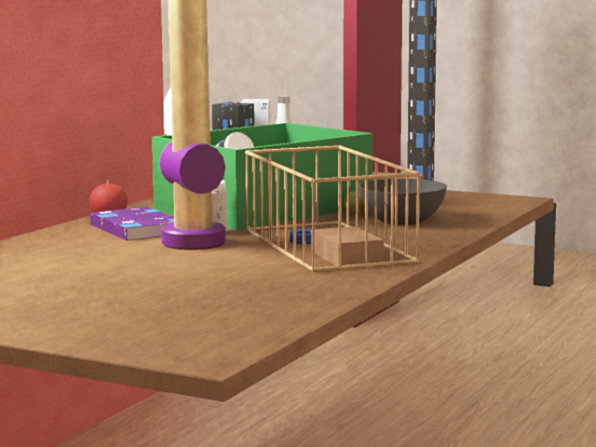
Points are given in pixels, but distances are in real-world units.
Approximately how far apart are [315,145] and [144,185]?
0.81 metres

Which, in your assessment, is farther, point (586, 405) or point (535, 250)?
point (535, 250)

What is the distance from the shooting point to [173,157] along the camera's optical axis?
97.47 inches

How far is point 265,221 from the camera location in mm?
2721

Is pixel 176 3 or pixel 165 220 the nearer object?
pixel 176 3

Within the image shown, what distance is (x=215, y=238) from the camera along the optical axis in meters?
2.50

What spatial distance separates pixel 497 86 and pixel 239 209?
3.01 meters

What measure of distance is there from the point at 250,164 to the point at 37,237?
46.6cm

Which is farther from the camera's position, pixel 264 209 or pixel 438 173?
pixel 438 173

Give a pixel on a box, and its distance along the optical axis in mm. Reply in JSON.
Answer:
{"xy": [347, 246], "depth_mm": 2329}

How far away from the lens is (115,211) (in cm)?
274.0

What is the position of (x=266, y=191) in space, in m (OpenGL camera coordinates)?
(-0.067, 0.069, -2.711)

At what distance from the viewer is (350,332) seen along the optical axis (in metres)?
4.18

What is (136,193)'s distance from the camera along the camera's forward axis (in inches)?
134.73

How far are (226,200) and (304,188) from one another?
35.9cm

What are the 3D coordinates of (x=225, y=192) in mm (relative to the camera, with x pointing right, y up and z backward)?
(-149, 64, -2616)

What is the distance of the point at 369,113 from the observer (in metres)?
4.19

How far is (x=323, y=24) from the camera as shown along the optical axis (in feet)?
19.24
